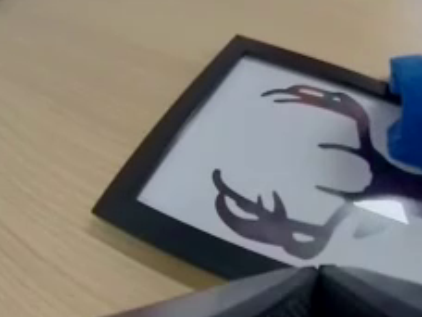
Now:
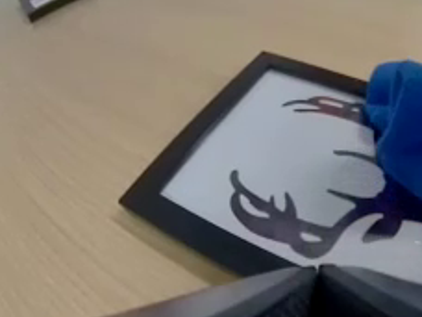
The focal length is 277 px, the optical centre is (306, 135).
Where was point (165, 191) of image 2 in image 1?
[142, 196]
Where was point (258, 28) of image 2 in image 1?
[225, 9]
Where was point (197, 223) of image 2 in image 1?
[179, 229]
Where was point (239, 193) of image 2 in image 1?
[224, 194]
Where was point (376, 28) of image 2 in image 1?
[348, 10]
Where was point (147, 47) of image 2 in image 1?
[104, 32]
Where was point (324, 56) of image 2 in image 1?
[298, 40]
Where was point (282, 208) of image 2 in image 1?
[271, 208]
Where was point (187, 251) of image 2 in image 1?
[175, 261]
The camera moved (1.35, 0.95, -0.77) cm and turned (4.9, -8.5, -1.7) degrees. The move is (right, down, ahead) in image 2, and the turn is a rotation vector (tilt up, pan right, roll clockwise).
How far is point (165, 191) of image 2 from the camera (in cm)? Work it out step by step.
Same point in image 1: (142, 196)
Lens distortion: too large to triangulate
Estimated depth ≈ 14.0 cm
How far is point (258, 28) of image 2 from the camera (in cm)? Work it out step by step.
Same point in image 1: (225, 9)
Lens distortion: too large to triangulate
Estimated depth ≈ 27.4 cm
